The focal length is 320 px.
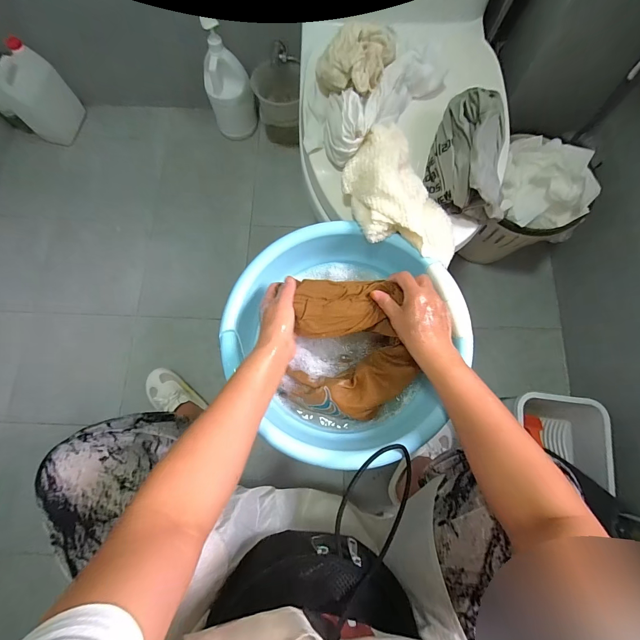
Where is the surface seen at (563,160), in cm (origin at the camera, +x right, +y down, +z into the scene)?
(49.9, -32.7, 65.8)

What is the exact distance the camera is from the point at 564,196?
2.096ft

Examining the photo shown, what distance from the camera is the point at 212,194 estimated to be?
997mm

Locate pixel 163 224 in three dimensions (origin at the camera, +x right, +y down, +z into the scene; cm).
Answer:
(-47.9, -29.3, 98.5)

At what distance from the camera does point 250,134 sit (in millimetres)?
1047

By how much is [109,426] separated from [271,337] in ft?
0.996

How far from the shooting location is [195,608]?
373 millimetres

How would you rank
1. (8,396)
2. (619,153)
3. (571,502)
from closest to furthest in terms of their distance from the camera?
(571,502)
(619,153)
(8,396)

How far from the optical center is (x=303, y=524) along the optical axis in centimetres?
58.7

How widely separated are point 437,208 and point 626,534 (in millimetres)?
617

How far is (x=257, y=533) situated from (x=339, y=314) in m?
0.354

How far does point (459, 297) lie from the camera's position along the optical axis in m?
0.458

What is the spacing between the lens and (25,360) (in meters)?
0.877

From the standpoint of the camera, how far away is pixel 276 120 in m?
0.918

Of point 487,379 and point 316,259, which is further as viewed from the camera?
point 487,379

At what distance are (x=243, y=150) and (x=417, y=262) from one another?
0.813m

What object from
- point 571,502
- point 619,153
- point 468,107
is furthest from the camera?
point 619,153

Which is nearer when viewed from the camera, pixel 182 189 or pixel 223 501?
pixel 223 501

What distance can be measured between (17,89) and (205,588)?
1.337 metres

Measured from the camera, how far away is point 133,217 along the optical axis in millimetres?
1002

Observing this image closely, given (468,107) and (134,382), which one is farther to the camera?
(134,382)

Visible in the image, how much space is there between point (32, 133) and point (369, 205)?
1242 millimetres

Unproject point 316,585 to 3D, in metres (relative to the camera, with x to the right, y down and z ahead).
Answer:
(-0.004, 0.272, 0.330)
